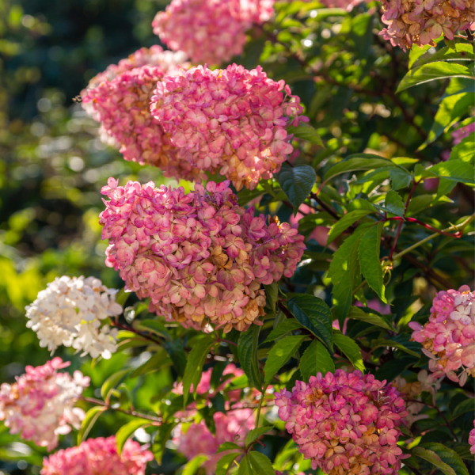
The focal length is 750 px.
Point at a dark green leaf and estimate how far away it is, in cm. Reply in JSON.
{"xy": [372, 260], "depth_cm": 66.6}
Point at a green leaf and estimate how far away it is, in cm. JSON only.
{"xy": [346, 272], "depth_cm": 69.7}
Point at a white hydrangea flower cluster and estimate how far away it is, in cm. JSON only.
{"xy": [75, 316], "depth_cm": 77.8}
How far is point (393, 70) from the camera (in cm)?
105.7
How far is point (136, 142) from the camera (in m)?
0.79
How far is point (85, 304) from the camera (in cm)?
77.8
